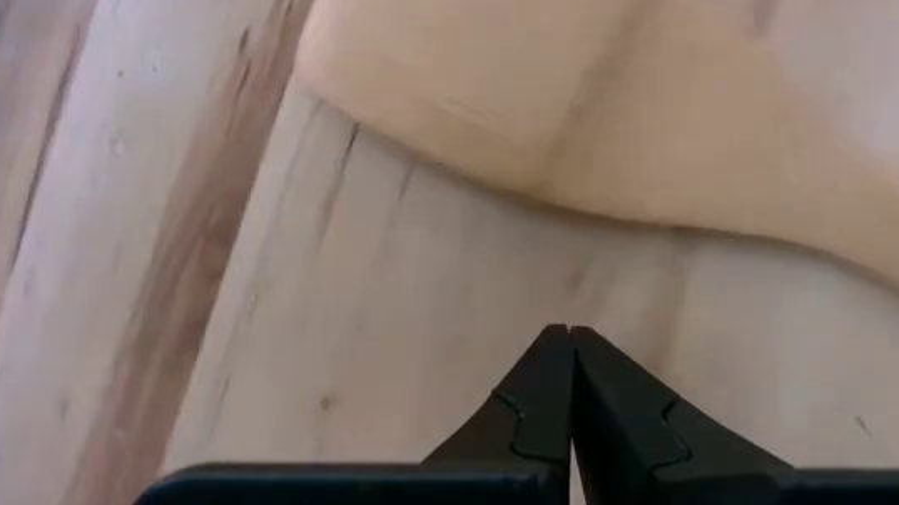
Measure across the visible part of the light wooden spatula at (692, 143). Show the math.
Actual span ≈ 4.9 cm
Edges: (667, 223), (733, 16)
Span in pixels = √((733 - 667)² + (223 - 16)²) = 217 px
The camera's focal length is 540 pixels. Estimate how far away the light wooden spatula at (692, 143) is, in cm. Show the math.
Distance from the camera = focal length × actual span / span in pixels = 540 × 4.9 / 217 = 12.2 cm
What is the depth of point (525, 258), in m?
0.125
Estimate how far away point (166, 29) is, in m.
0.121
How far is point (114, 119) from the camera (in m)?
0.123
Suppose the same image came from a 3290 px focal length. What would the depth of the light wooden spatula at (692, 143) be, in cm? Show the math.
Distance from the camera = focal length × actual span / span in pixels = 3290 × 4.9 / 217 = 74.3 cm
